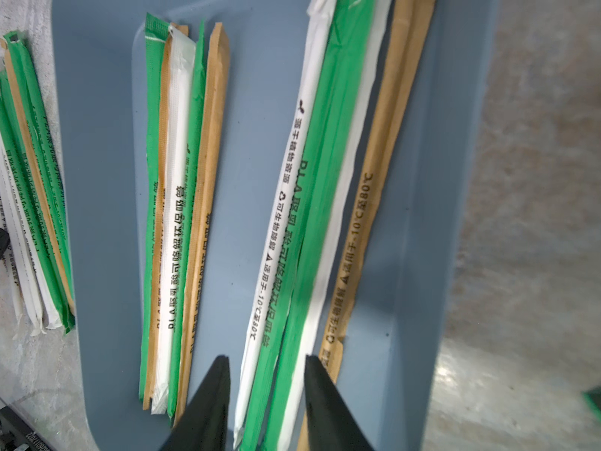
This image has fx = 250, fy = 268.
Is the tan straw at (x=368, y=218) out past 250 mm from the camera? (Y/N)
Answer: N
What's the distance between the surface at (x=400, y=275) and the tan straw at (x=368, y=218)? Give it in mm. Roughly is fine.
Answer: approx. 28 mm
For this image, determine the depth of the surface at (x=235, y=28). Give it in mm. Roughly is fine.
Answer: approx. 125 mm
From where this photo was taken, how far away is the surface at (x=273, y=413)? Give it in mm. Roughly is fine.
Answer: approx. 138 mm
The surface at (x=316, y=333) further away than the surface at (x=392, y=81)? (Y/N)
Answer: Y
Please verify whether the lens is less than 300 mm from the surface at (x=400, y=275). (Y/N)
Answer: Y
Please determine how far apart the surface at (x=514, y=258) and the surface at (x=316, y=333) are. Give it in mm. Roughly is fine.
Answer: approx. 85 mm
Distance of the surface at (x=277, y=301) from the lens? Give it in mm. Roughly is fine.
Answer: approx. 127 mm
